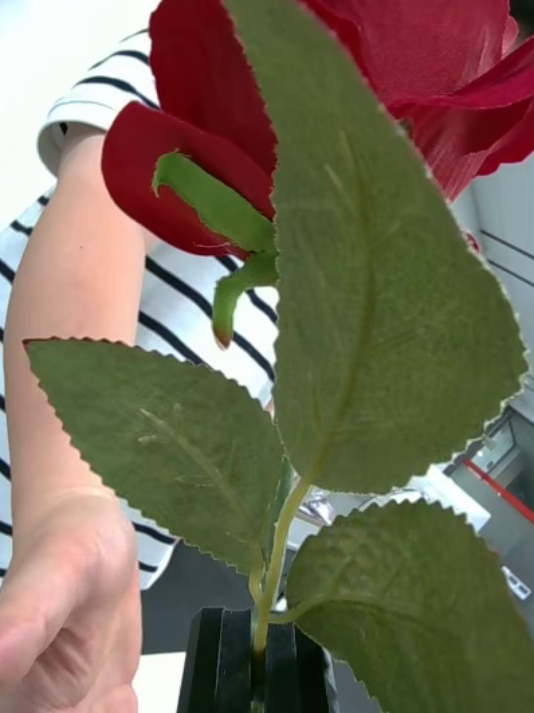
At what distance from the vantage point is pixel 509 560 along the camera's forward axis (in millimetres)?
4766

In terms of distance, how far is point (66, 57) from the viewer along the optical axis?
149.7 cm

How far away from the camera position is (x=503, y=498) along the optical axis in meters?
4.95

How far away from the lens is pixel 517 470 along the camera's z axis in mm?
5080

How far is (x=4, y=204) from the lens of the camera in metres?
1.61

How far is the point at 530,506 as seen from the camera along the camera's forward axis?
16.296 feet
